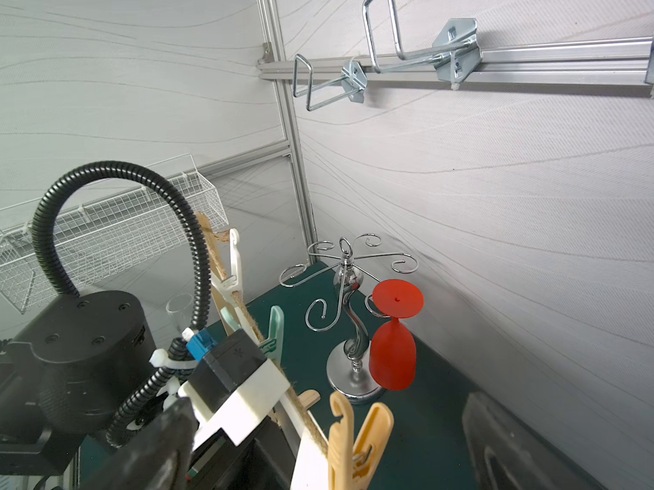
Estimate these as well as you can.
What planar nudge makes the fingers point straight at the yellow peg at (355, 448)? (in centimetres)
=> right: 1.4 / down: 6.7
Would moving the gripper 6.4 centimeters in its pointing direction leave it still before the yellow peg at (355, 448)?
=> No.
